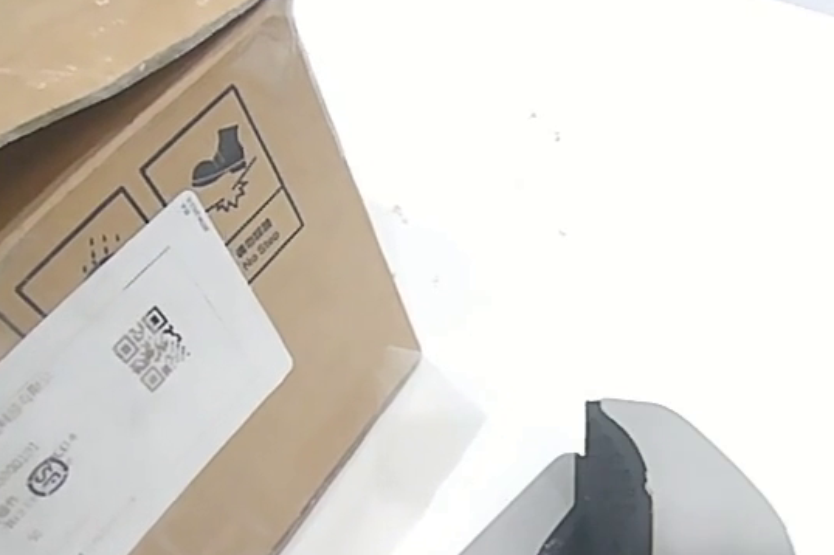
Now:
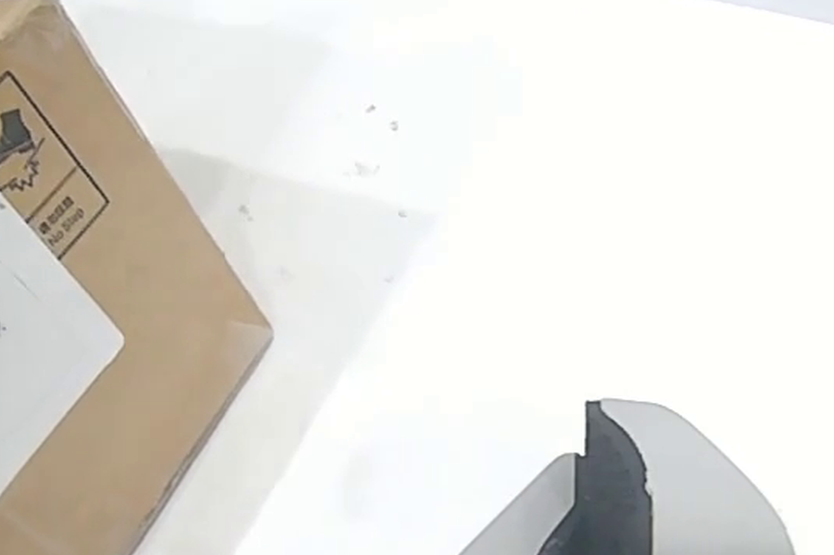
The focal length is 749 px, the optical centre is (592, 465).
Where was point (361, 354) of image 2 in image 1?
[509, 386]
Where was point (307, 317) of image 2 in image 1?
[454, 339]
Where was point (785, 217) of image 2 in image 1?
out of view
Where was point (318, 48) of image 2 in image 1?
[474, 51]
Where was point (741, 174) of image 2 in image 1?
out of view
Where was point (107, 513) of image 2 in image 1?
[249, 536]
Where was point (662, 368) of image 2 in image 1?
[824, 438]
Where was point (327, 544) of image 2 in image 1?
out of view
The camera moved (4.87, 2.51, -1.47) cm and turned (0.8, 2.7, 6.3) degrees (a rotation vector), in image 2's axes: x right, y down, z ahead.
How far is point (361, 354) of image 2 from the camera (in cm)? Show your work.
Match in image 1: (509, 386)
Lens distortion: small
Corrected for the turn = (509, 386) rotated by (-0.8, -2.7, -6.3) degrees = (466, 408)
Parallax in x = 466 - 361 = 105 px
Pixels from centre = 466 - 592 = -126 px
Depth = (focal length * move right - pixels from centre * move ahead) / parallax = (749 * 4.87 - (-126) * (-1.47)) / 105 = (3647.63 - 185.22) / 105 = 3462.41 / 105 = 33.0 cm
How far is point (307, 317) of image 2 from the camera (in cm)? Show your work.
Match in image 1: (454, 339)
Lens distortion: small
Corrected for the turn = (454, 339) rotated by (-0.8, -2.7, -6.3) degrees = (405, 366)
Parallax in x = 405 - 307 = 98 px
Pixels from centre = 405 - 592 = -187 px
Depth = (focal length * move right - pixels from centre * move ahead) / parallax = (749 * 4.87 - (-187) * (-1.47)) / 98 = (3647.63 - 274.89) / 98 = 3372.74 / 98 = 34.4 cm
